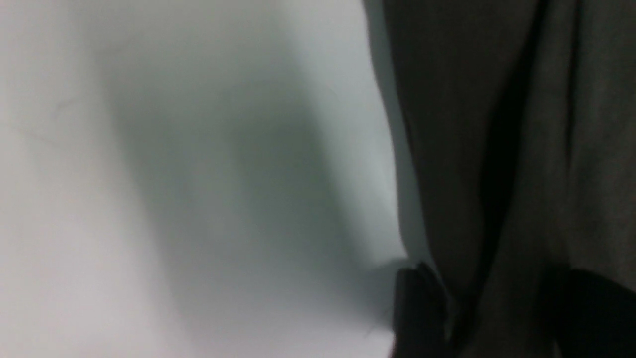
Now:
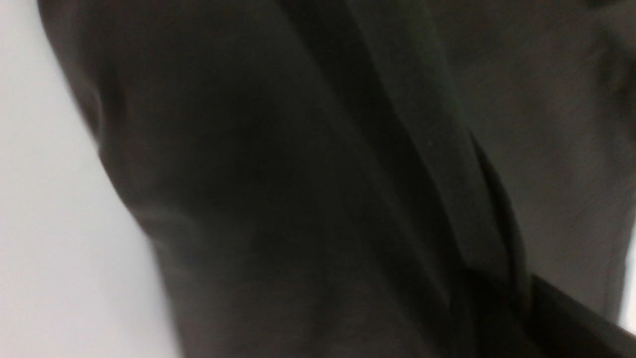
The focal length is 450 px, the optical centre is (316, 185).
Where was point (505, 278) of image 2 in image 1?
on the gripper
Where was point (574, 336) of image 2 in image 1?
on the gripper
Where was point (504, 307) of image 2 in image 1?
on the gripper
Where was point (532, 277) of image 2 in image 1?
on the gripper
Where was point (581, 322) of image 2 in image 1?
on the gripper
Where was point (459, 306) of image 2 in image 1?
on the gripper
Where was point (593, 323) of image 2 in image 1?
on the gripper
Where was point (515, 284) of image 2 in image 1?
on the gripper
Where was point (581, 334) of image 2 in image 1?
on the gripper
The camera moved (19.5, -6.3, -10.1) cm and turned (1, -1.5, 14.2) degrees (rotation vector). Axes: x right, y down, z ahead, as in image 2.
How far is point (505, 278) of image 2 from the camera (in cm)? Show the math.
In image 1: it moves with the camera, so can't triangulate
Estimated depth: about 12.0 cm
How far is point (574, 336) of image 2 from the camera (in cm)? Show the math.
In image 1: it moves with the camera, so can't triangulate
Estimated depth: about 9.2 cm
